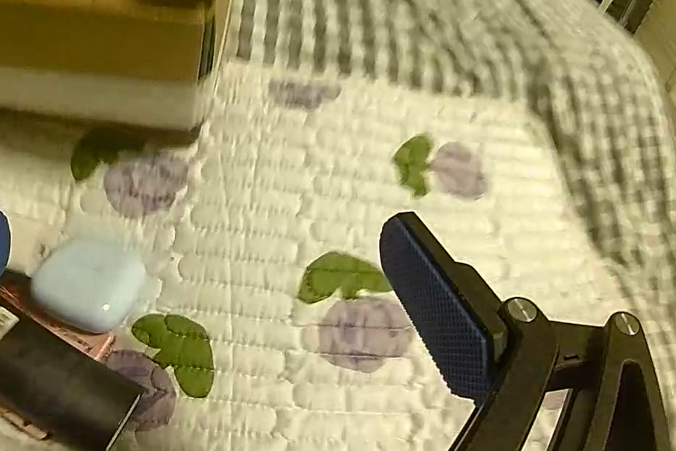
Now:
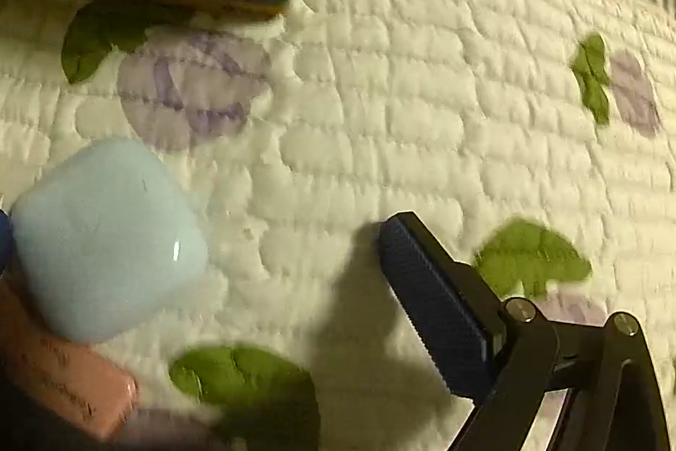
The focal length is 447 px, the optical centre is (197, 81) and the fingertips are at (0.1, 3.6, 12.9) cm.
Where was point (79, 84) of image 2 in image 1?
[81, 182]
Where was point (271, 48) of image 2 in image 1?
[189, 162]
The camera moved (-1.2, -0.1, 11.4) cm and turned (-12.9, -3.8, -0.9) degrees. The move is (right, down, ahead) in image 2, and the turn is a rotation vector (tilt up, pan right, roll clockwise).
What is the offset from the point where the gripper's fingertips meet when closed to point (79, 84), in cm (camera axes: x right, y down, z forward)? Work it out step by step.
Match in image 1: (81, 182)
Lens distortion: too large to triangulate
Depth: about 13.6 cm
Right of the camera = (x - centre x) * depth / focal length = (79 - 197) * 13.6 / 447 = -3.6 cm
Down from the camera = (y - centre y) * depth / focal length = (84 - 81) * 13.6 / 447 = 0.1 cm
From the fingertips = (right, down, depth) - fingertips = (-3.6, 0.1, 13.6) - (0.1, 3.6, 12.9) = (-3.7, -3.5, 0.7) cm
Between the fingers? no
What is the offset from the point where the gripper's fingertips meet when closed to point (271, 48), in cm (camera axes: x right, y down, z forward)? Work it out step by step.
Match in image 1: (189, 162)
Lens distortion: small
Without the rotation = (189, 162) rotated by (12.9, 3.8, 0.9) degrees = (218, 61)
Shift in x = 218 - 271 = -53 px
Pixels from centre = 218 - 197 = 21 px
Depth = (focal length * move right - pixels from centre * move ahead) / shift = (447 * (-1.2) - 21 * 11.4) / (-53) = (-536.4 - 239.4) / (-53) = -775.8 / (-53) = 14.6 cm
Right of the camera = (x - centre x) * depth / focal length = (271 - 197) * 14.6 / 447 = 2.4 cm
Down from the camera = (y - centre y) * depth / focal length = (48 - 81) * 14.6 / 447 = -1.1 cm
From the fingertips = (right, down, depth) - fingertips = (2.4, -1.1, 14.6) - (0.1, 3.6, 12.9) = (2.3, -4.7, 1.7) cm
Between the fingers? no
